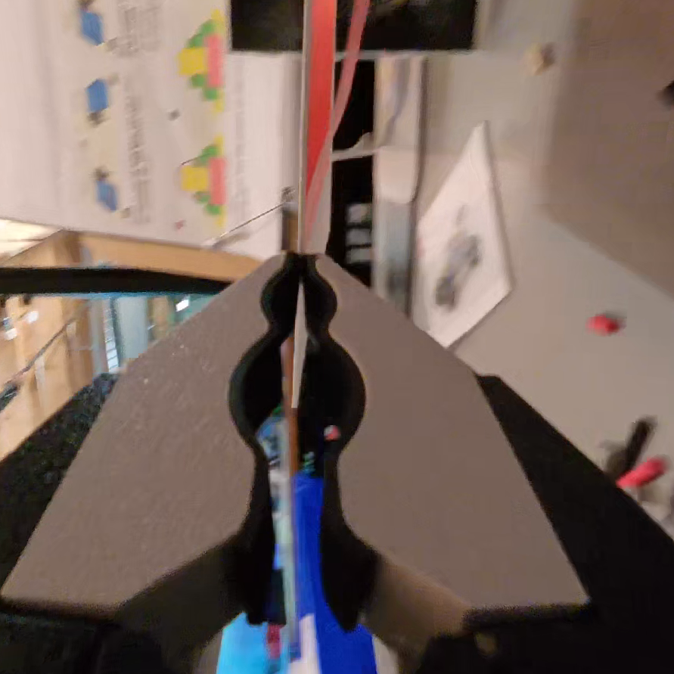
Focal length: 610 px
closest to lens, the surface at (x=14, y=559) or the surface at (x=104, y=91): the surface at (x=14, y=559)
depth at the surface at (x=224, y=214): 47.6 cm
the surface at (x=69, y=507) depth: 7.3 cm
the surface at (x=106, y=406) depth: 8.9 cm
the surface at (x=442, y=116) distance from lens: 41.8 cm
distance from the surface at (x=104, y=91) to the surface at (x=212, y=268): 16.8 cm
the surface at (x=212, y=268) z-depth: 50.0 cm
